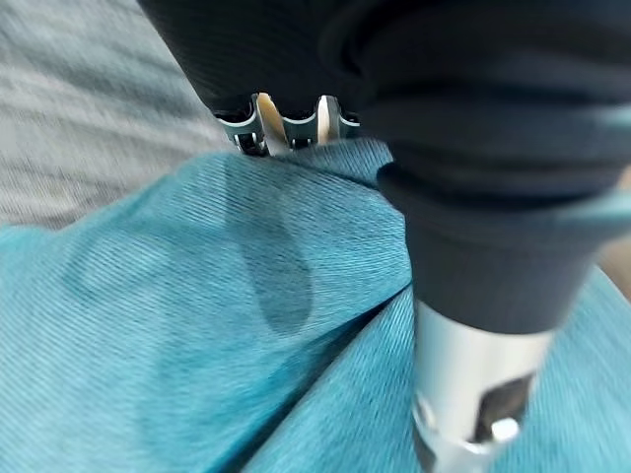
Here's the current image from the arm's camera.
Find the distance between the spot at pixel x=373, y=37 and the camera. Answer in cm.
approx. 5.5 cm
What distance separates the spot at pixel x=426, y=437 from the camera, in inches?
approx. 3.6 in
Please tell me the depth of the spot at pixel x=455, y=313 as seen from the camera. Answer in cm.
approx. 7.1 cm
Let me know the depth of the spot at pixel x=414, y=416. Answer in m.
approx. 0.096 m
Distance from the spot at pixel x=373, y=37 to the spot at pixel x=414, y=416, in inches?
approx. 3.9 in
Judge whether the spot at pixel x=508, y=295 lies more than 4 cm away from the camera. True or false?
true
